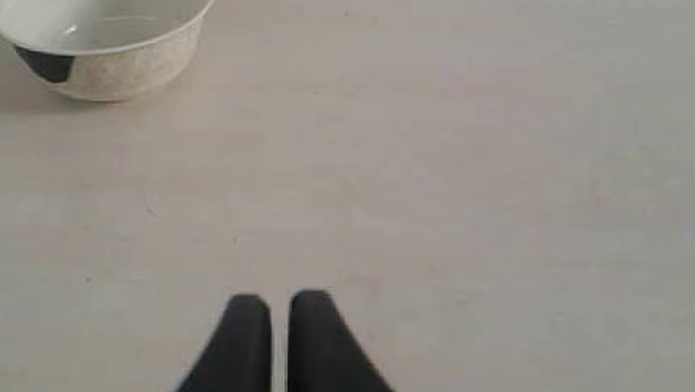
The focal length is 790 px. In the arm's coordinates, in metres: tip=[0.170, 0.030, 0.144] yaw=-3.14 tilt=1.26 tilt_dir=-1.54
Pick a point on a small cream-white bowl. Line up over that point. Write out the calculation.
Small cream-white bowl: pixel (103, 23)
Spot straight below the gripper: below the picture
Error right in the picture: about -0.120 m
Error up in the picture: about 0.366 m
Picture right, in the arm's axes = (cos(yaw), sin(yaw)) = (cos(-3.14), sin(-3.14)) = (-1.000, -0.002)
Picture up, in the arm's axes = (-sin(yaw), cos(yaw)) = (0.002, -1.000)
Move = error right * picture right + error up * picture up = -0.120 * (-1.000, -0.002) + 0.366 * (0.002, -1.000) = (0.121, -0.366) m
Goal = tip + move = (0.170, 0.030) + (0.121, -0.366) = (0.291, -0.336) m
Distance to move = sqrt(0.121^2 + (-0.366)^2) = 0.385 m
Lined up before the move (within 0.02 m)? 0.385 >= 0.02, so no
